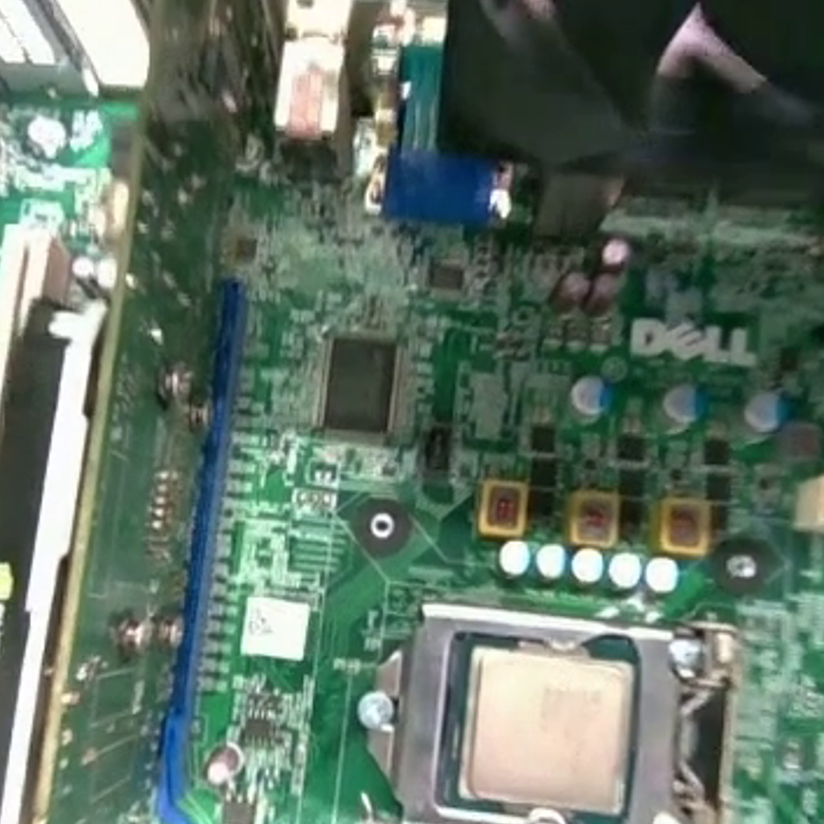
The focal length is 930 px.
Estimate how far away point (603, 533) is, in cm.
18.7
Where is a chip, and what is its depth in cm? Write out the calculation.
Location: (362, 374)
Edge pixels: (355, 431), (366, 339)
Size in pixels = √((366 − 355)² + (431 − 339)²) = 93 px
Actual size ≈ 2.0 cm
Depth = focal length × actual size ÷ size in pixels = 930 × 2.0 ÷ 93 = 20.0 cm
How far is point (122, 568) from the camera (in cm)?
14.0
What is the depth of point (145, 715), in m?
0.16
